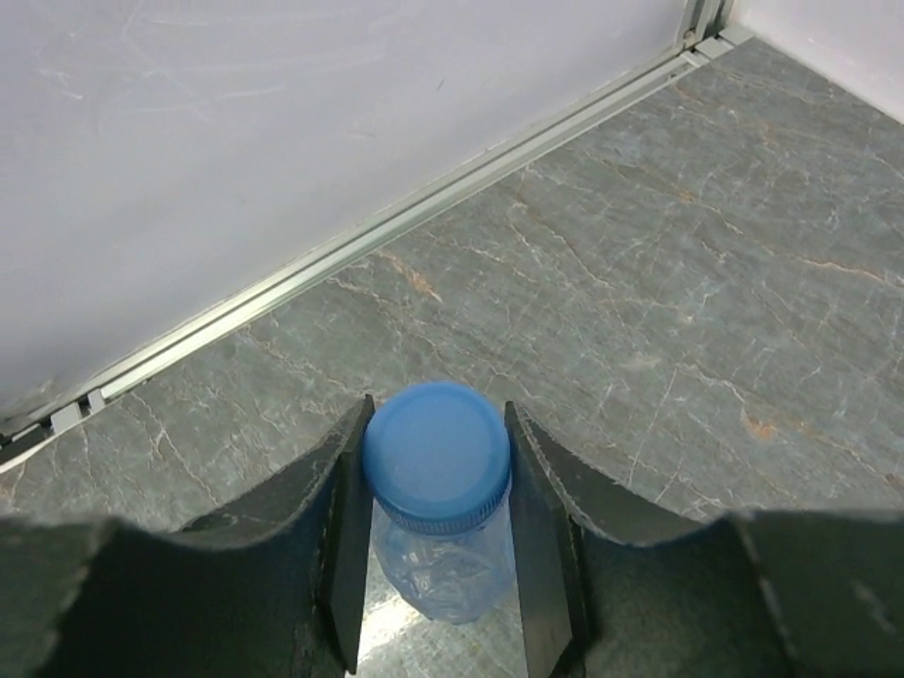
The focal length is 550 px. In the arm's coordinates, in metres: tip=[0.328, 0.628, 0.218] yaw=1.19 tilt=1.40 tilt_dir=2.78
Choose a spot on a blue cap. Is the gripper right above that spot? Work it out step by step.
Blue cap: at (435, 449)
Where the gripper would land: (479, 549)
Error right in the image ≈ 0.001 m
Error up in the image ≈ -0.020 m (measured parallel to the ground, though from here the point appears above the landing spot)
Image right, in the arm's axes = (cos(yaw), sin(yaw)) = (cos(1.19), sin(1.19)) = (0.372, 0.928)
Image up, in the arm's axes = (-sin(yaw), cos(yaw)) = (-0.928, 0.372)
Move = error right × image right + error up × image up = 0.001 × (0.372, 0.928) + (-0.020) × (-0.928, 0.372) = (0.019, -0.007) m
Target = tip + move = (0.328, 0.628) + (0.019, -0.007) = (0.347, 0.621) m
Length of the move = √(0.019² + (-0.007)²) = 0.02025 m
Lined up (within 0.02 m)? 0.02025 ≥ 0.02, so no
